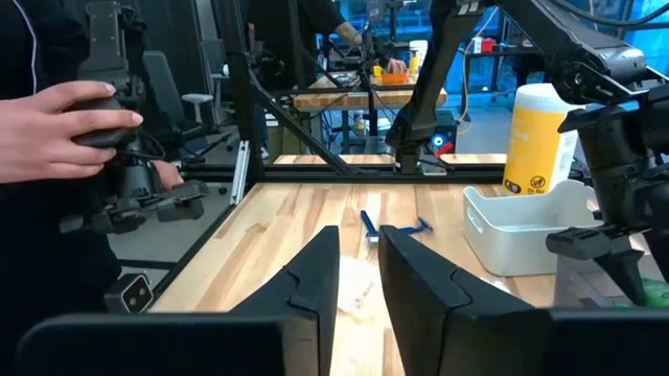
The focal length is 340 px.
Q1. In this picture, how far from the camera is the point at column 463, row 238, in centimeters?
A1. Roughly 56.2 centimeters.

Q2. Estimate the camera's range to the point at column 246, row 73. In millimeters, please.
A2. Roughly 710 millimeters.

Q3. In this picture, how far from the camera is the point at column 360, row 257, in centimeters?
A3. Roughly 53.9 centimeters.

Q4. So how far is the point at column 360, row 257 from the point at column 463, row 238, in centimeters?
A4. Roughly 17.6 centimeters.

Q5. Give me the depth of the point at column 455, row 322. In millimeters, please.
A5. Roughly 57 millimeters.

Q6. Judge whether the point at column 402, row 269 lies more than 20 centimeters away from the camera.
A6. No.

